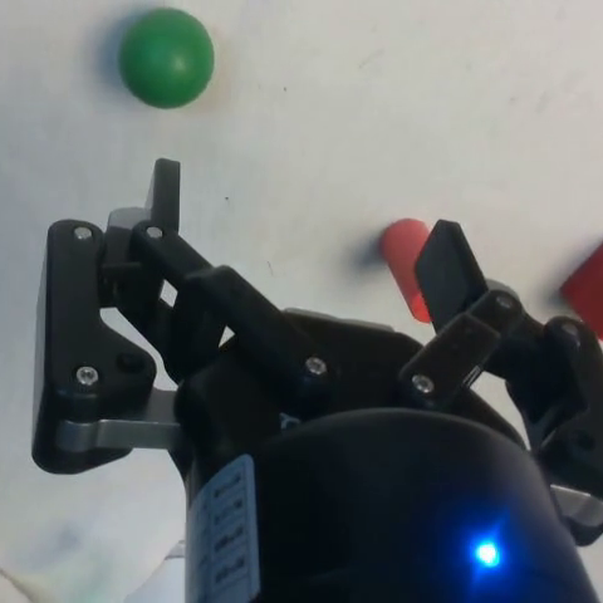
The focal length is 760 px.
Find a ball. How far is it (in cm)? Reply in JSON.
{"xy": [165, 50], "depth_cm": 33.0}
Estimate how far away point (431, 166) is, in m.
0.421
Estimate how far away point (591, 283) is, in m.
0.461
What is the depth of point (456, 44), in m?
0.381
